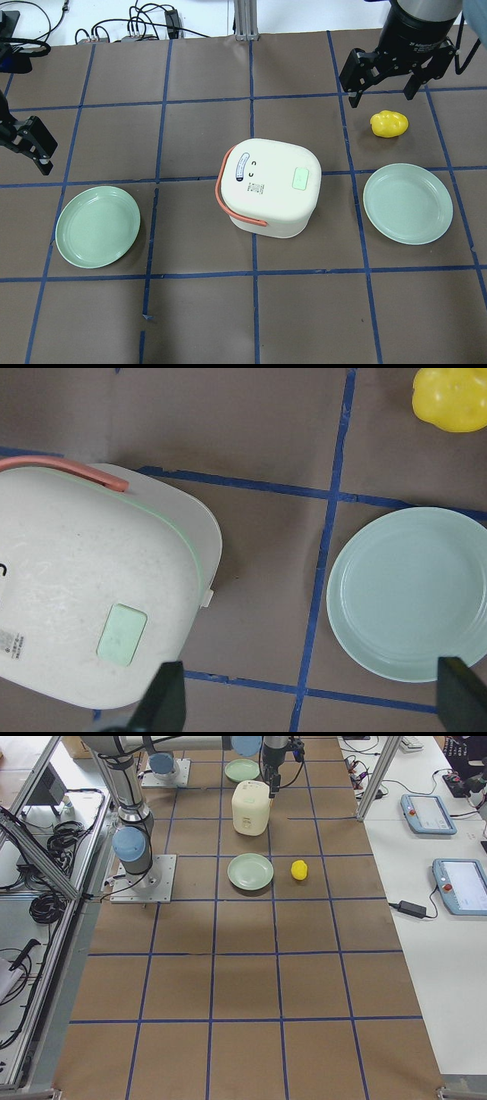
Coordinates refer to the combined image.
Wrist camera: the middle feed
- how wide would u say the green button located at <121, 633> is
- 2.6 centimeters
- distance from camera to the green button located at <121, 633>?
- 29.2 centimeters
